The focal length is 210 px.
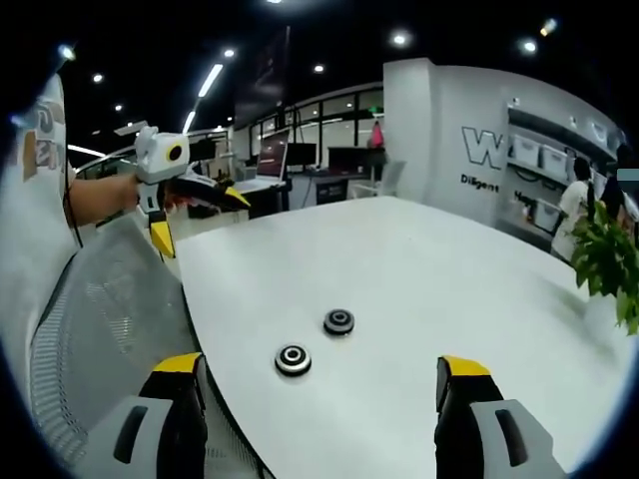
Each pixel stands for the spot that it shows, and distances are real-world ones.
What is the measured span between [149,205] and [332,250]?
0.407 metres

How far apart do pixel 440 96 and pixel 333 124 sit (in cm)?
205.0

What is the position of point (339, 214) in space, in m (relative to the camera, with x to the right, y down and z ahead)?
(0.067, -0.151, 0.805)

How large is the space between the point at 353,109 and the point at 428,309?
3.463 m

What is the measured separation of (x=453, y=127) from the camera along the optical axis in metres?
1.507

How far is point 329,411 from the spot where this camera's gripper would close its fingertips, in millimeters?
116

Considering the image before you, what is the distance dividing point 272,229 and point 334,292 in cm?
35.9

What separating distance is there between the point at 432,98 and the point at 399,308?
2.283 metres

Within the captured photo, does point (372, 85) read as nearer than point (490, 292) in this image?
No

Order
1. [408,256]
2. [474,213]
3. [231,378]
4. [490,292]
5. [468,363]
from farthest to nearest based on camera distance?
[474,213] > [408,256] > [490,292] > [231,378] > [468,363]

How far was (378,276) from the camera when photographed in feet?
1.357

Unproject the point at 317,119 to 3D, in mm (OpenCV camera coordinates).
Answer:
(-102, -2462, 3308)

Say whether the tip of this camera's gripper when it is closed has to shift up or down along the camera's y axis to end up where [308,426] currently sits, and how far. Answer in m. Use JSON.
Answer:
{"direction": "down", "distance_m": 0.113}

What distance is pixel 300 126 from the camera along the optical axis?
11.662 feet

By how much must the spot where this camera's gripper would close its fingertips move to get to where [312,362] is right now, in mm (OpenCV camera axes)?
(-17, 73, 109)

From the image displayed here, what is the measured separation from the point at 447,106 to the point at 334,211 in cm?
187.2

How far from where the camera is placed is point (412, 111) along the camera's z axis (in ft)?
5.602

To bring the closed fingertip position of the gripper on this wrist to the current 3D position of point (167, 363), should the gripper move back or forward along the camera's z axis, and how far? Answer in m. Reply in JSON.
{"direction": "back", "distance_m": 0.049}

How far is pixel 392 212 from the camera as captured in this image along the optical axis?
87.6 cm

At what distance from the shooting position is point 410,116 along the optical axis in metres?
1.747

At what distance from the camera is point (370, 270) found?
1.423 ft

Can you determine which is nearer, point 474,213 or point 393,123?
point 474,213

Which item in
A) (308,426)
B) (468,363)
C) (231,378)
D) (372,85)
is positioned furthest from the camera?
(372,85)

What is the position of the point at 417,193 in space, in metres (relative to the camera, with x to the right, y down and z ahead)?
(1.008, -0.635, 2.003)

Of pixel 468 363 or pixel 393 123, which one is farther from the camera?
pixel 393 123

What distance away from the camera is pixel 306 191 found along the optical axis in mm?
2010

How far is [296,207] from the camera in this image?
81.92 inches
